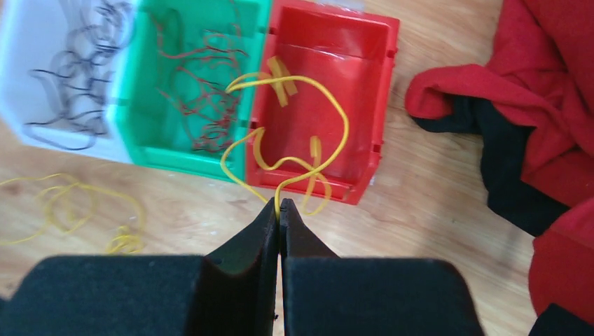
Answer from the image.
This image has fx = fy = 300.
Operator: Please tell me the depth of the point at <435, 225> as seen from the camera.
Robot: 35 centimetres
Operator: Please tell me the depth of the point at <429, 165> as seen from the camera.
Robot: 35 centimetres
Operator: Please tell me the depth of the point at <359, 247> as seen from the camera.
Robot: 35 centimetres
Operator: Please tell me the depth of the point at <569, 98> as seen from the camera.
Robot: 27 centimetres
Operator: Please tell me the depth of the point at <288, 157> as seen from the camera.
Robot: 34 centimetres
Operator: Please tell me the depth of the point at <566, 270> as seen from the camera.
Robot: 21 centimetres
